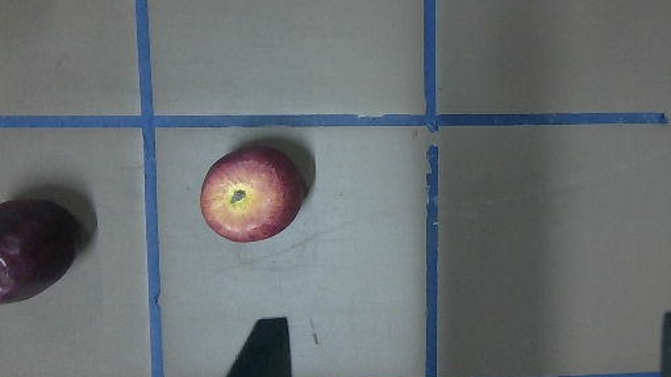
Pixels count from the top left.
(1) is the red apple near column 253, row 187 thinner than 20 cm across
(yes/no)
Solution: yes
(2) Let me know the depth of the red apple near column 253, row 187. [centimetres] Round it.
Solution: 46 cm or so.
